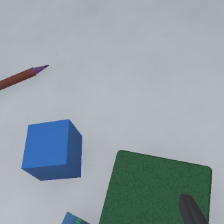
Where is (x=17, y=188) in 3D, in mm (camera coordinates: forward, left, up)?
(238, 86, -69)

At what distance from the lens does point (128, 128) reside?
242 mm

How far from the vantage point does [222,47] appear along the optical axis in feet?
0.86

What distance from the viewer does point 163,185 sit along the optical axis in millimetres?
177

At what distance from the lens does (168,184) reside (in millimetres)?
176

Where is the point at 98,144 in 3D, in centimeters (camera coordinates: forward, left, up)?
(24.0, 1.2, -2.9)

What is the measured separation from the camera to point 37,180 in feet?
0.78

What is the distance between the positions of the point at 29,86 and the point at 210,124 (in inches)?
7.66

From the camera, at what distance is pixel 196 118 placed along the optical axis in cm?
23.2

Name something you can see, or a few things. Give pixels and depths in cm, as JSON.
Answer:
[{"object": "pen", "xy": [2, 84], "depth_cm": 29.7}, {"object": "block", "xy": [53, 150], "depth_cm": 20.8}, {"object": "sponge", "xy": [148, 221], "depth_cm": 16.9}]

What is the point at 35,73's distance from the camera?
29.8 cm

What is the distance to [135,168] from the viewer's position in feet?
0.61
